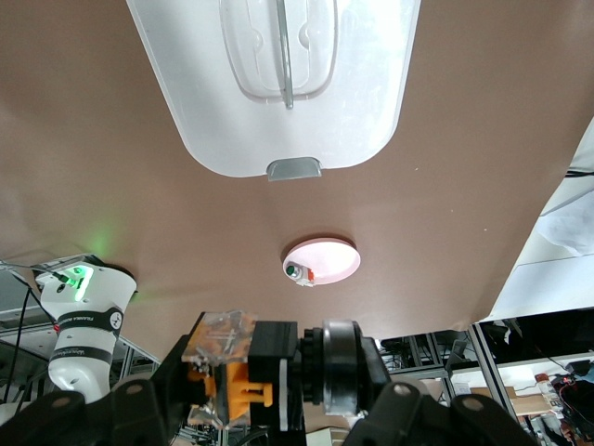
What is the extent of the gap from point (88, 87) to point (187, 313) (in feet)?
2.340

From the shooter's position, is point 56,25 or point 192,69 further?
point 56,25

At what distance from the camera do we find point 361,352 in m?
0.131

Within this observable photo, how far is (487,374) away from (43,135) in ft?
4.432

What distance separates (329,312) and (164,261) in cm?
52.5

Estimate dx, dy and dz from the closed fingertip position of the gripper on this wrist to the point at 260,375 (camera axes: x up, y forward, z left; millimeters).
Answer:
(13, -44, 3)

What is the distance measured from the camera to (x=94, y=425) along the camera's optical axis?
0.336 feet

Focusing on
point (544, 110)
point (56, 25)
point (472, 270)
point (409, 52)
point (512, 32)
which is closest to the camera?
point (409, 52)

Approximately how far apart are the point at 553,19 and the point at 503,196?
35.4cm

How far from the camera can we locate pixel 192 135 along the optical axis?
38.0cm

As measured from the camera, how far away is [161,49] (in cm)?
31.2

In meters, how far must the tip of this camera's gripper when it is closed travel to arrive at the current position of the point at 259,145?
0.278

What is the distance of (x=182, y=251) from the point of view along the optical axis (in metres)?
0.801

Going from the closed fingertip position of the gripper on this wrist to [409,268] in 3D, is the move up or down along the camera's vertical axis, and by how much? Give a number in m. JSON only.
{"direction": "down", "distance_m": 0.047}

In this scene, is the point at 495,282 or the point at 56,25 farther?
the point at 495,282

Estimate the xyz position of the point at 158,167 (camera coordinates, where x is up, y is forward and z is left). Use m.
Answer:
(0.100, 0.606, 0.240)

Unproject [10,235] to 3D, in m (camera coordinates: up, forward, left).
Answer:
(-0.017, 0.717, 0.582)

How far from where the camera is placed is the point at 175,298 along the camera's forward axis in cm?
96.8

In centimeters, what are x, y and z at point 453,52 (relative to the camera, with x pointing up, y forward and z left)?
(23.8, 48.6, -20.9)

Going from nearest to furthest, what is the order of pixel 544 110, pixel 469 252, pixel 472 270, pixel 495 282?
pixel 544 110, pixel 469 252, pixel 472 270, pixel 495 282

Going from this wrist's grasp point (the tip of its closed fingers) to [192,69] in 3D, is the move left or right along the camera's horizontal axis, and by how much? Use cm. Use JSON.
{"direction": "left", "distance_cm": 8.8}

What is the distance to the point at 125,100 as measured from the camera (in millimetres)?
506

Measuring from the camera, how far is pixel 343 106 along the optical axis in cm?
36.5

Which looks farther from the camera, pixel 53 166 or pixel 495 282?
pixel 495 282

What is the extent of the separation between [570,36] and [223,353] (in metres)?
0.606

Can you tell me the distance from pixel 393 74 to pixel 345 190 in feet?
1.166

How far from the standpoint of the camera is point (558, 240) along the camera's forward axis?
88.3cm
